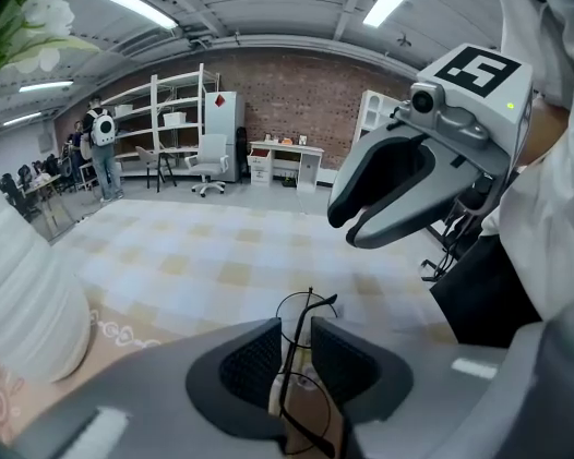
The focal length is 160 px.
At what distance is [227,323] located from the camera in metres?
0.12

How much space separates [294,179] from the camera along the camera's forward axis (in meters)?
3.14

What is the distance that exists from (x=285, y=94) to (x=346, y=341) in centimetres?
355.4

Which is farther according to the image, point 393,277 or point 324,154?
point 324,154

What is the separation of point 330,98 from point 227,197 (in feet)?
8.46

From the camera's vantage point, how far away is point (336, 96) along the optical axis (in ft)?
8.23

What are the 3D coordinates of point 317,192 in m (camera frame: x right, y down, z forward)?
(0.552, -0.694, 2.975)

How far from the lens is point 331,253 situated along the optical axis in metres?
0.21

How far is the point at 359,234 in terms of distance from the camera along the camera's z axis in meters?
0.10

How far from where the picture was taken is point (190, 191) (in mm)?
2449

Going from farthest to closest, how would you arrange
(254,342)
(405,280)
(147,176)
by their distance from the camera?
(147,176)
(405,280)
(254,342)

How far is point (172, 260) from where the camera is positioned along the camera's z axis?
0.17 metres

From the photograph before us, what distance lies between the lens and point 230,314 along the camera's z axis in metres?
0.13

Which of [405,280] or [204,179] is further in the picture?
[204,179]

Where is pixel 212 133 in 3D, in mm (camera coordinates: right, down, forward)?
(-1239, -1591, 2394)

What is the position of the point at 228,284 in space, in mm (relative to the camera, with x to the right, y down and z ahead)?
(-59, 54, 155)

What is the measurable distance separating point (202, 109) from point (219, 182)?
1327 millimetres

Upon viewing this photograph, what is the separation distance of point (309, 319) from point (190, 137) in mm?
3681

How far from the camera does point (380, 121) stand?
2.53 metres

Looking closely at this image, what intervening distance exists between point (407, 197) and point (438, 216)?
0.082 feet

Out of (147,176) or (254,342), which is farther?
(147,176)

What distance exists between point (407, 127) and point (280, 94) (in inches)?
135.18

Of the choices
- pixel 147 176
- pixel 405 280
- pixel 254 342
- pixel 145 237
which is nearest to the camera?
pixel 254 342
